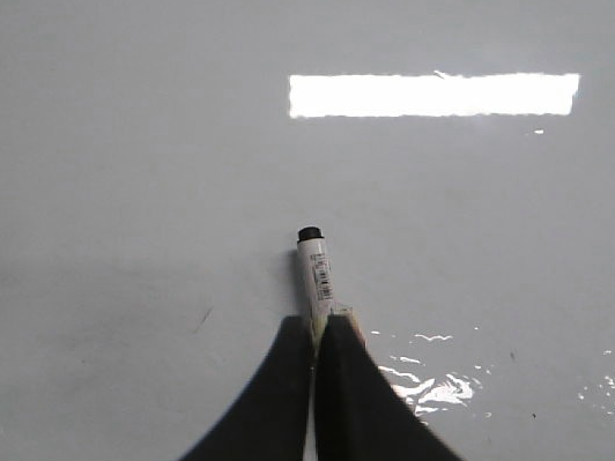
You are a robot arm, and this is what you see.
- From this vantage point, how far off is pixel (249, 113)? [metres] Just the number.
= 0.350
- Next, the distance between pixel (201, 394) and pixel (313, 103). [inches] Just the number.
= 7.2
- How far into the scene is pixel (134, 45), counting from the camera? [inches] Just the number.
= 13.8
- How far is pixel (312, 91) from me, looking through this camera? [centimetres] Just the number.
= 35.7
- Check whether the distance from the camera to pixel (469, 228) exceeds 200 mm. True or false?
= True
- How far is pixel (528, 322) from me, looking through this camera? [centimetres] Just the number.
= 34.6
